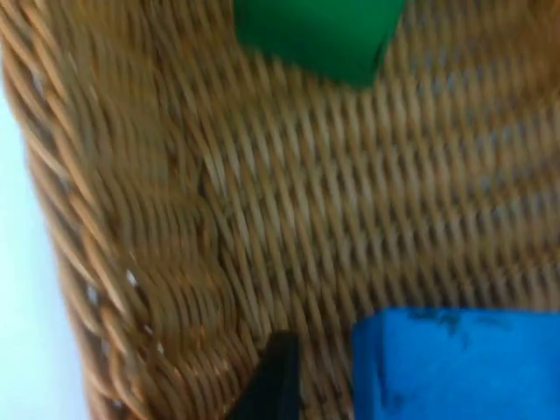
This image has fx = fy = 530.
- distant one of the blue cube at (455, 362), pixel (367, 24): pixel (367, 24)
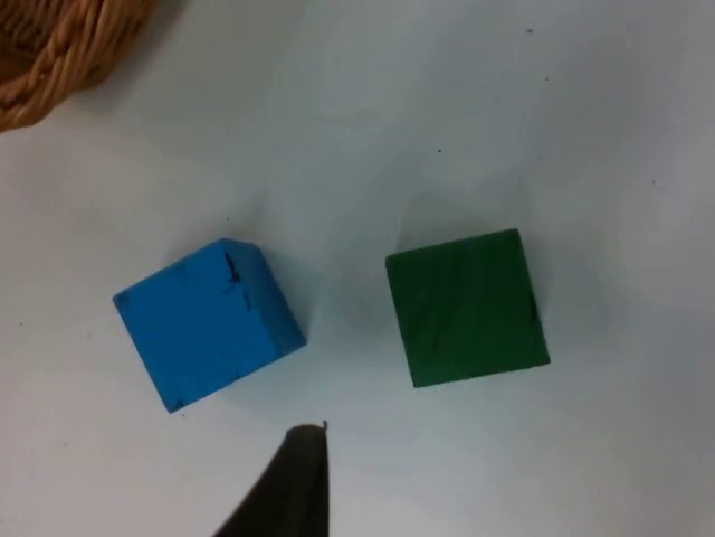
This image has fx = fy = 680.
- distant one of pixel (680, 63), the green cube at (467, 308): pixel (680, 63)
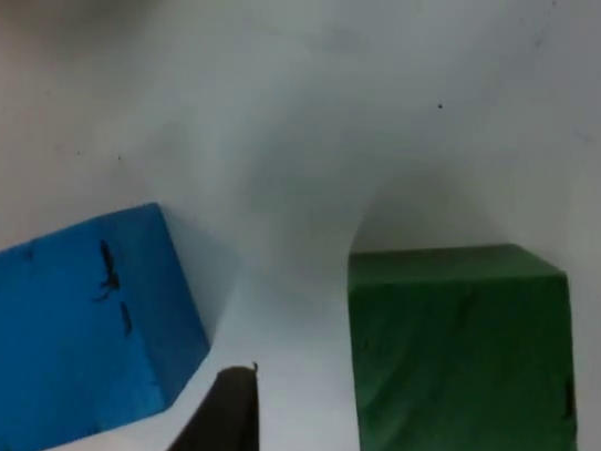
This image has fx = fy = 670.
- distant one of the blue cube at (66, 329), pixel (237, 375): the blue cube at (66, 329)
